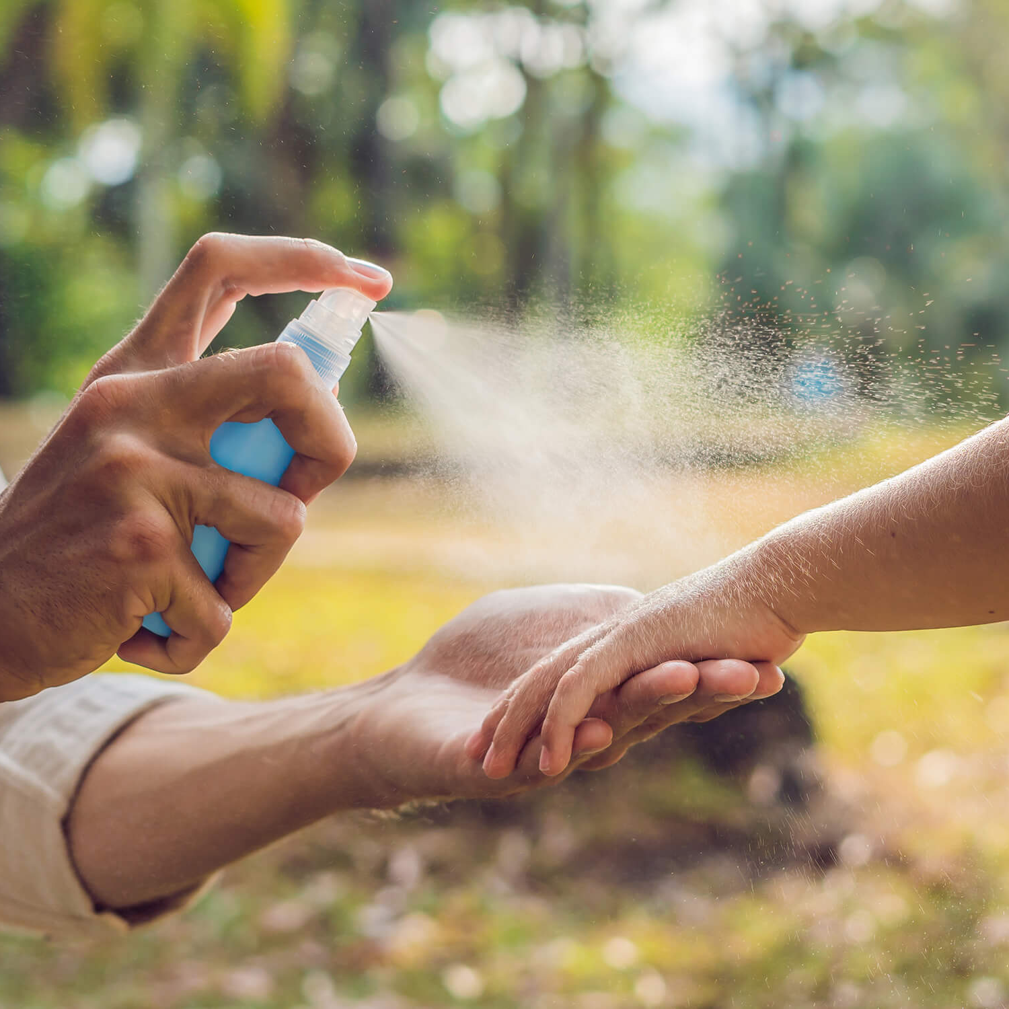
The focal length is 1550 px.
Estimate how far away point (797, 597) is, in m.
0.485
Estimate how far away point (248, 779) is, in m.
0.621
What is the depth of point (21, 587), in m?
0.473
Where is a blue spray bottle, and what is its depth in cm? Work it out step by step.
Location: (264, 438)
Endpoints: (152, 630), (352, 290)
Span in the image = √((352 - 152)² + (630 - 290)²) = 394 px
Real span ≈ 12.5 cm
Distance from the camera = focal length × real span / span in the image = 1550 × 12.5 / 394 = 49.2 cm
